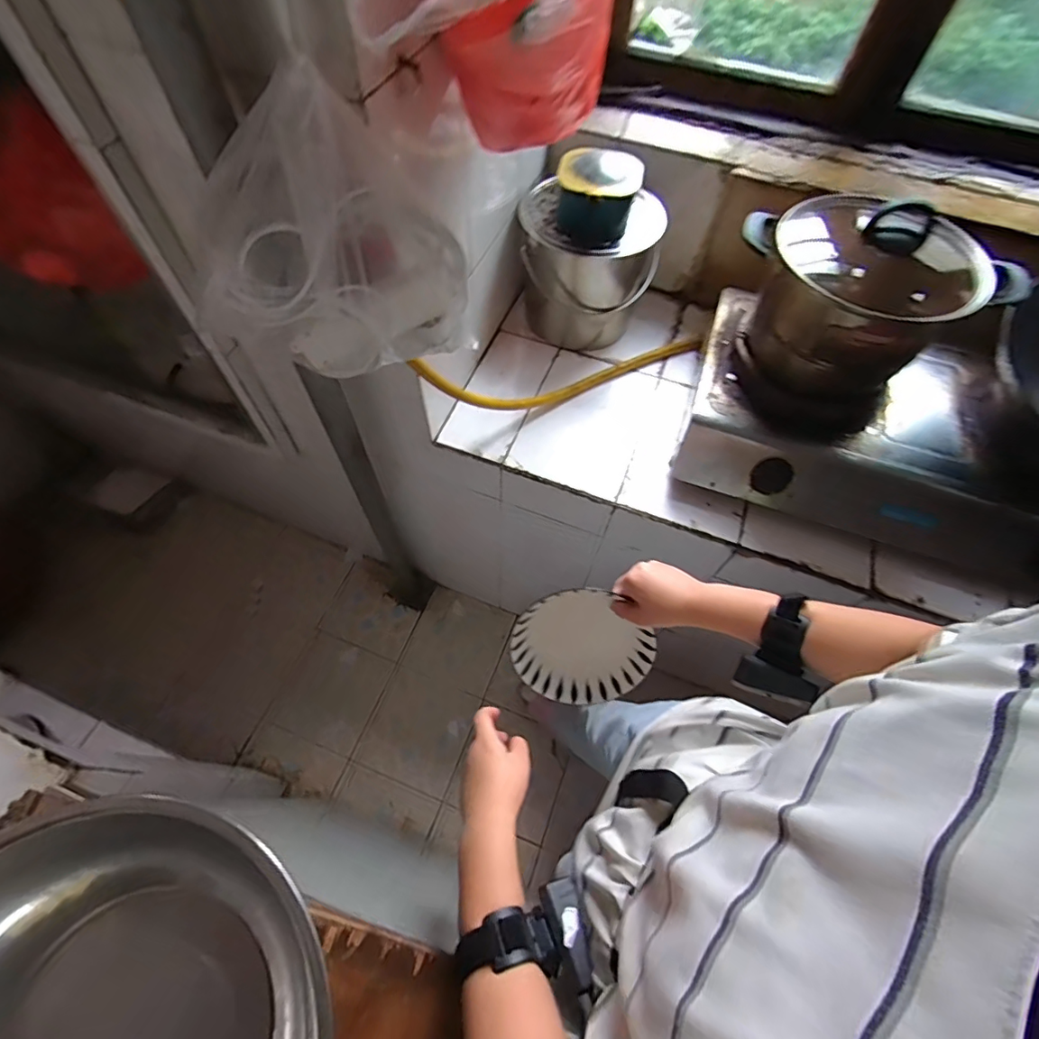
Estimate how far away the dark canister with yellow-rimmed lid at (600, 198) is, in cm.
82.5
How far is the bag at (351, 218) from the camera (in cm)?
49.5
